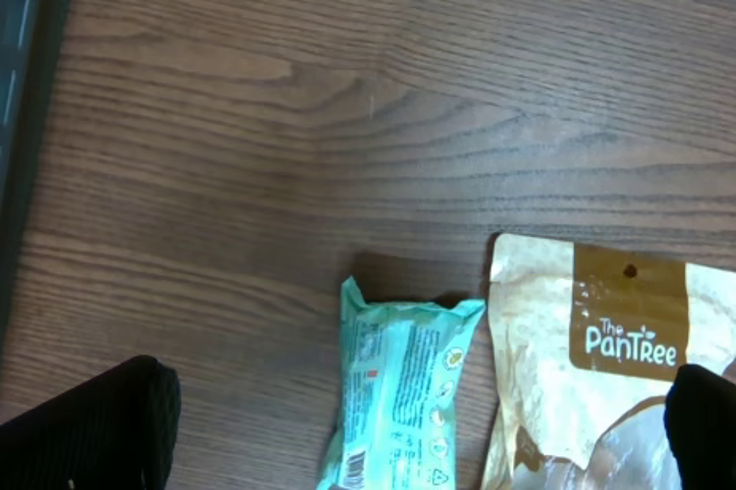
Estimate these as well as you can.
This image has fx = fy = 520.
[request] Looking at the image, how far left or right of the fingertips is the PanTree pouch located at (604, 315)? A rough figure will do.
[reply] That's 10 cm to the right.
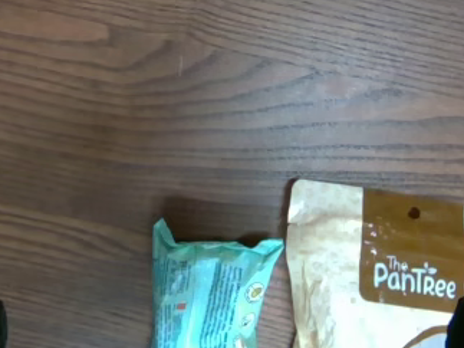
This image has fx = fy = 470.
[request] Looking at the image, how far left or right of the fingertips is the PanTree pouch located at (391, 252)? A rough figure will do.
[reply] That's 10 cm to the right.
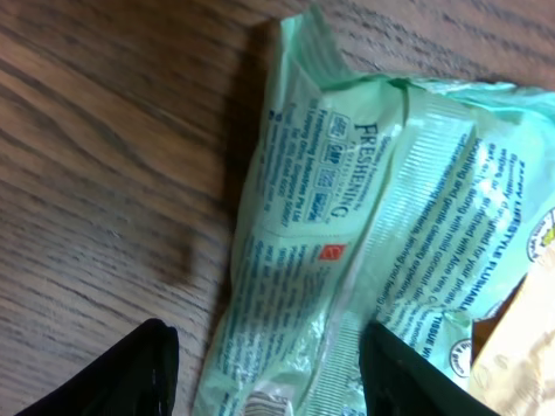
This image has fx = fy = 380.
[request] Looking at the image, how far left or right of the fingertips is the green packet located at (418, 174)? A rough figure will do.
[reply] That's 3 cm to the right.
